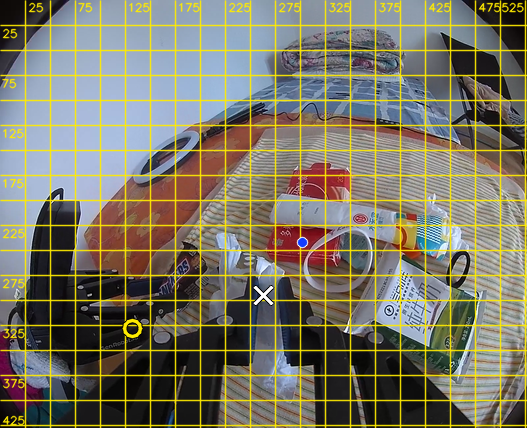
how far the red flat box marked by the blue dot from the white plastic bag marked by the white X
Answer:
About 3.8 inches.
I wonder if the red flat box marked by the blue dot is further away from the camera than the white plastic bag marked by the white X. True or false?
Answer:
True.
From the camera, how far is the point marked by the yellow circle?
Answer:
About 4.2 inches.
